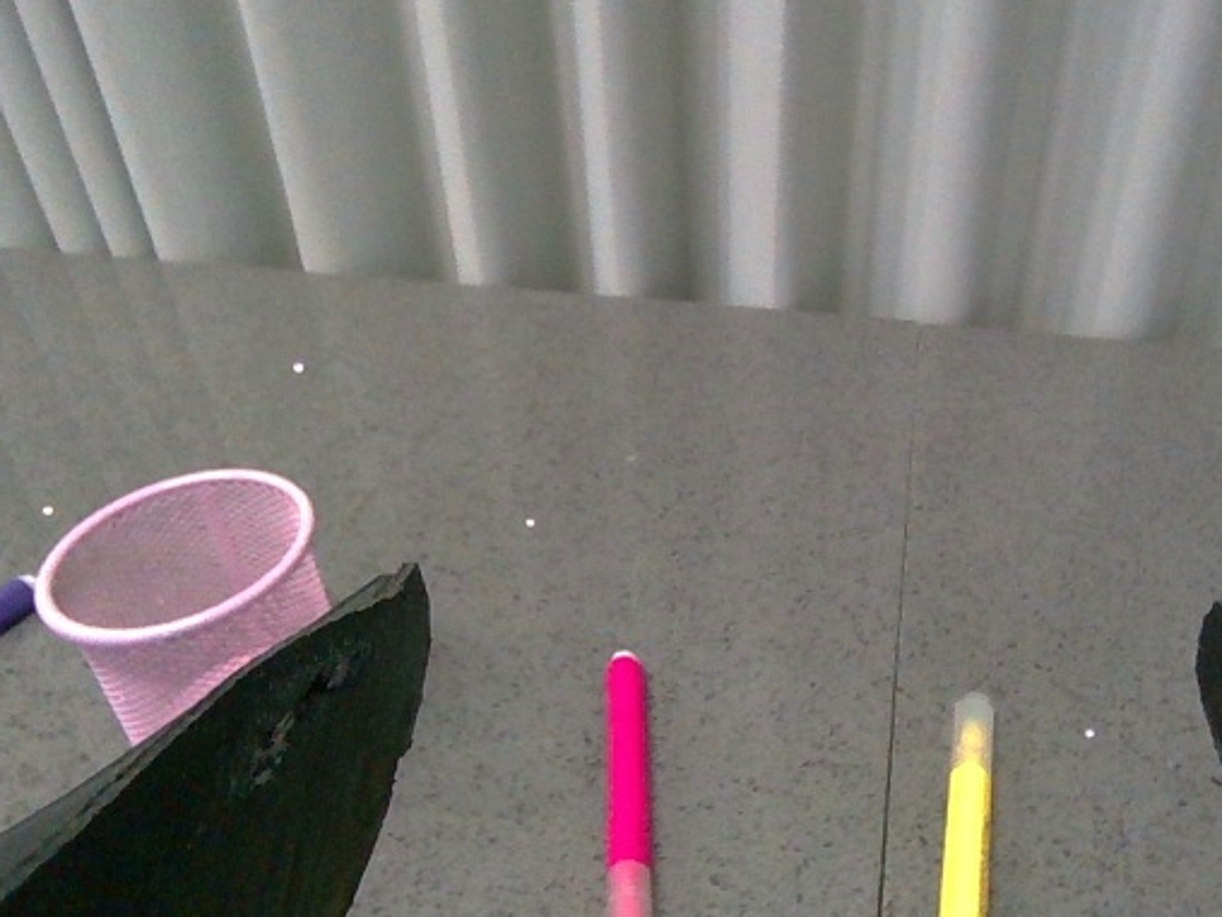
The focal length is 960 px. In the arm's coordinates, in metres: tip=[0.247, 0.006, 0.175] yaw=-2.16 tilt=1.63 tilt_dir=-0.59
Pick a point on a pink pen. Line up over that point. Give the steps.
Pink pen: at (629, 800)
Where the gripper would land: below the image
Gap right in the image: about -0.053 m
Gap up in the image: about 0.159 m
Image right, in the arm's axes = (cos(yaw), sin(yaw)) = (cos(-2.16), sin(-2.16)) = (-0.556, -0.831)
Image up, in the arm's axes = (-sin(yaw), cos(yaw)) = (0.831, -0.556)
Move = gap right * image right + gap up * image up = -0.053 * (-0.556, -0.831) + 0.159 * (0.831, -0.556) = (0.162, -0.044) m
Goal = tip + move = (0.247, 0.006) + (0.162, -0.044) = (0.409, -0.038) m
Length of the move = sqrt(0.162^2 + (-0.044)^2) = 0.168 m
Lined up before the move (within 0.02 m)? 0.168 >= 0.02, so no
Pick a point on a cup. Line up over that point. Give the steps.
Cup: at (191, 574)
Where the gripper would land: below the image
Gap right in the image: about -0.222 m
Gap up in the image: about 0.216 m
Image right, in the arm's axes = (cos(yaw), sin(yaw)) = (cos(-2.16), sin(-2.16)) = (-0.556, -0.831)
Image up, in the arm's axes = (-sin(yaw), cos(yaw)) = (0.831, -0.556)
Move = gap right * image right + gap up * image up = -0.222 * (-0.556, -0.831) + 0.216 * (0.831, -0.556) = (0.303, 0.064) m
Goal = tip + move = (0.247, 0.006) + (0.303, 0.064) = (0.550, 0.070) m
Length of the move = sqrt(0.303^2 + 0.064^2) = 0.310 m
Lined up before the move (within 0.02 m)? 0.310 >= 0.02, so no
